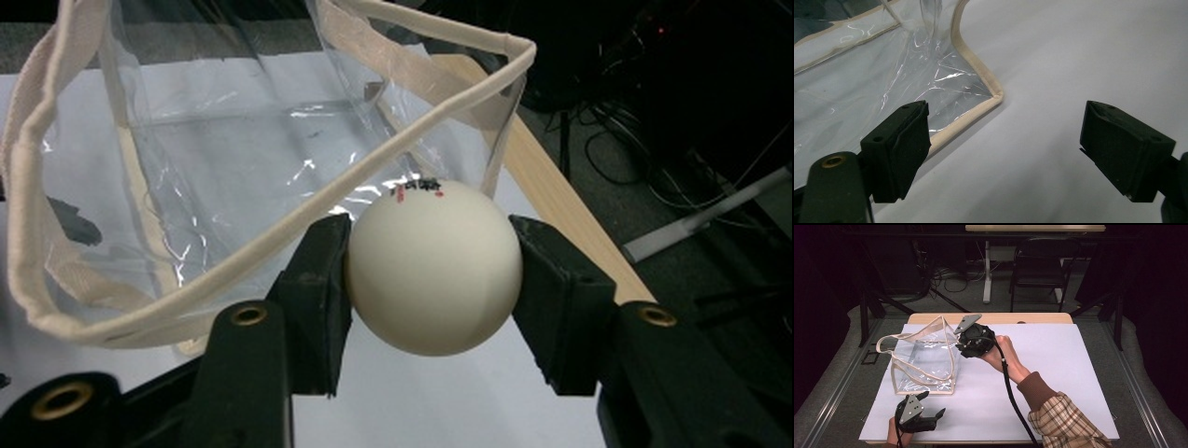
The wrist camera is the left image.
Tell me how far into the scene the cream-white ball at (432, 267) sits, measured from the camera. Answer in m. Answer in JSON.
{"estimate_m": 0.08}
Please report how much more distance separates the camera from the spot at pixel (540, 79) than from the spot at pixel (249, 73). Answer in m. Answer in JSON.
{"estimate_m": 1.14}
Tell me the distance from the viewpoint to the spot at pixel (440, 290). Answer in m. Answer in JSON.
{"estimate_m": 0.08}
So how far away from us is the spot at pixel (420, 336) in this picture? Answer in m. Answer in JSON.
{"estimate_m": 0.08}
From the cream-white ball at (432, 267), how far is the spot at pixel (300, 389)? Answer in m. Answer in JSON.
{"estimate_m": 0.03}
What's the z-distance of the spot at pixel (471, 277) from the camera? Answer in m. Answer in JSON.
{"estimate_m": 0.08}
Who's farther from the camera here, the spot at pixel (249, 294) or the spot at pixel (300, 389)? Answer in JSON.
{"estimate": "spot at pixel (249, 294)"}
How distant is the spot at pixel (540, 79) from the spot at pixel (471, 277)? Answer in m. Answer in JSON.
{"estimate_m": 1.65}
